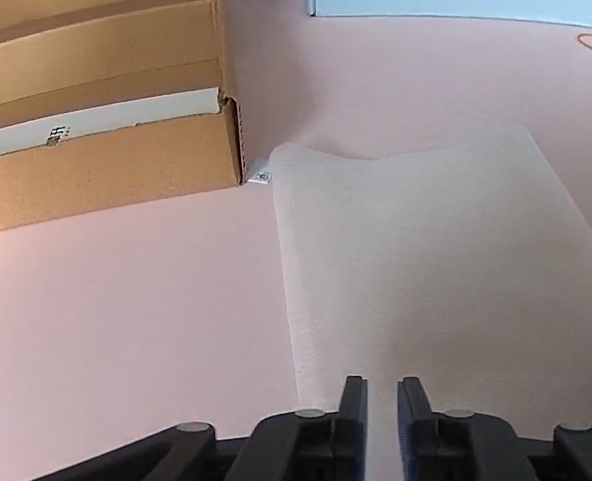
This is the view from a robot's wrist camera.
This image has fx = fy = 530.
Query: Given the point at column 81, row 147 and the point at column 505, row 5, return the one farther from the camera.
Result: Out of the point at column 81, row 147 and the point at column 505, row 5, the one further from the camera is the point at column 505, row 5.
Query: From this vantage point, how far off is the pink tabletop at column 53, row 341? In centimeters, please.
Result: Seen from the camera, the pink tabletop at column 53, row 341 lies at a depth of 21.3 centimetres.
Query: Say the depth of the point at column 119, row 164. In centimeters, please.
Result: Relative to the camera, the point at column 119, row 164 sits at a depth of 25.2 centimetres.
